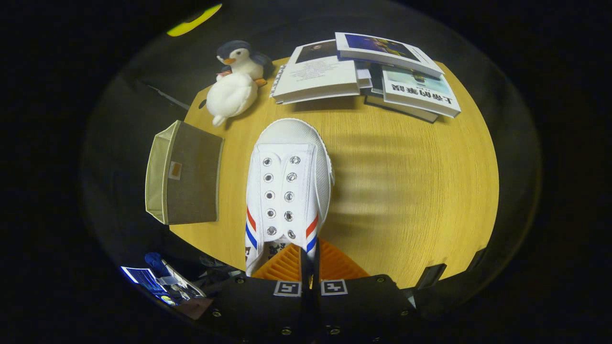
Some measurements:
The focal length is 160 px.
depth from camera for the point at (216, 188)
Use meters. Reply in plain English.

0.374 m, roughly.

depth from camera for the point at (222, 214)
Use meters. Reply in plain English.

0.362 m, roughly.

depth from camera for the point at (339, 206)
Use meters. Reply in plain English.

0.292 m, roughly.

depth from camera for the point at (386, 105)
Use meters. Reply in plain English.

0.268 m, roughly.

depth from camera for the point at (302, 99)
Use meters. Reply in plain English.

0.261 m, roughly.

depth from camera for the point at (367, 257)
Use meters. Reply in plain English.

0.261 m, roughly.

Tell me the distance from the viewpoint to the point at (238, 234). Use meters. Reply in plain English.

0.341 m, roughly.

